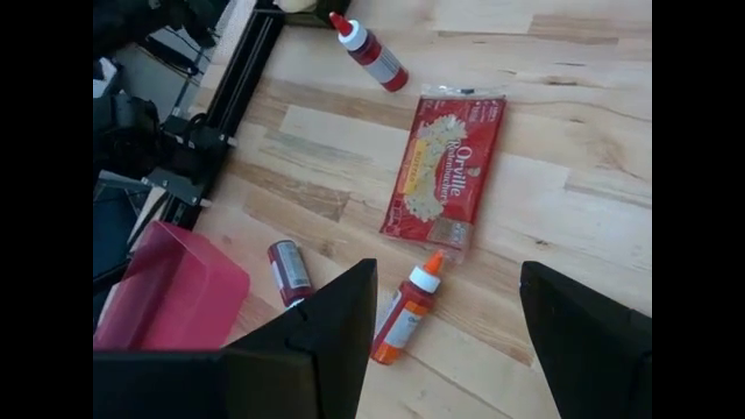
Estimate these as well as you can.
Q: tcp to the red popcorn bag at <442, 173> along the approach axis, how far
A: 0.280 metres
